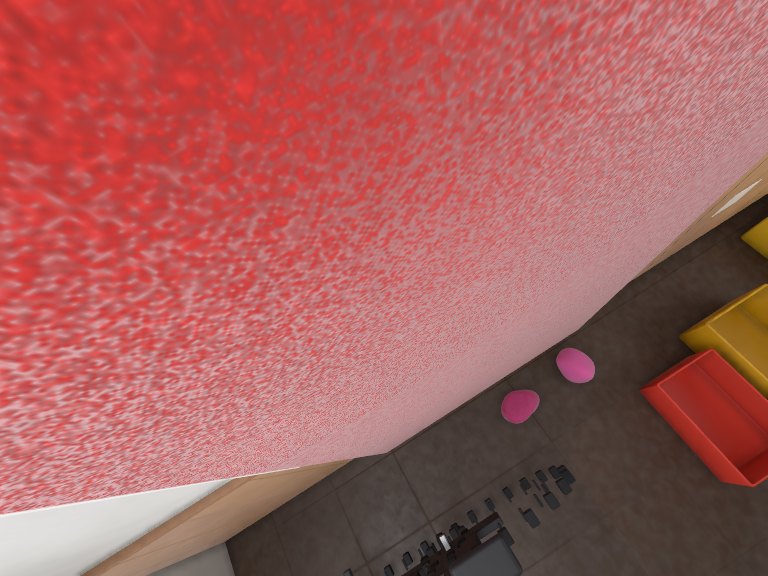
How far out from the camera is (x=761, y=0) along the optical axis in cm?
20.0

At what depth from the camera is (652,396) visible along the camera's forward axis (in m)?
1.634

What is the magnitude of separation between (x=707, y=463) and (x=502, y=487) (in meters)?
0.857

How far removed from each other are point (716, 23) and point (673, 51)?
28mm

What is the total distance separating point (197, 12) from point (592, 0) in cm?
14.2

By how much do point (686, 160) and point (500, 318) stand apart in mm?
266

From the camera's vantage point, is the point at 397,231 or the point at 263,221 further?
the point at 397,231

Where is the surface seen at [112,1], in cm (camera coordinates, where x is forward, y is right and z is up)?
(7.4, -5.5, 5.8)

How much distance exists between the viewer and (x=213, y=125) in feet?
0.338

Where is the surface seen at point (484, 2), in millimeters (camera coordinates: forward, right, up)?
(116, 32, 91)

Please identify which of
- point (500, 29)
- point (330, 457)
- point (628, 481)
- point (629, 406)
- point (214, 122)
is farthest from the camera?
point (629, 406)

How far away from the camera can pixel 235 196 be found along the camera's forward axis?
12.6 centimetres

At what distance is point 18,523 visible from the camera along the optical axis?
0.498 metres

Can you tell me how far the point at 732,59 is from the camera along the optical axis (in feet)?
0.787

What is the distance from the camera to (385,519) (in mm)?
1709

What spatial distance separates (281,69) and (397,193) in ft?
0.261

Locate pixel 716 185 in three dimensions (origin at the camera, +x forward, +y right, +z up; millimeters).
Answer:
(553, 508, 157)

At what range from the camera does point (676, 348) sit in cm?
175.5

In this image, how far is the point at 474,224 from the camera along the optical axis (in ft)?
0.778

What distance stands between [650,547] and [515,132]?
6.648 ft

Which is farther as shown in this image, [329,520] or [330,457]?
[329,520]

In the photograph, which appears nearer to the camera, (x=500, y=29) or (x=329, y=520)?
(x=500, y=29)

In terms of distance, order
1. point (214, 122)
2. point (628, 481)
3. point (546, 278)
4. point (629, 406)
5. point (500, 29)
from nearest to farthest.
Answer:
point (214, 122), point (500, 29), point (546, 278), point (628, 481), point (629, 406)
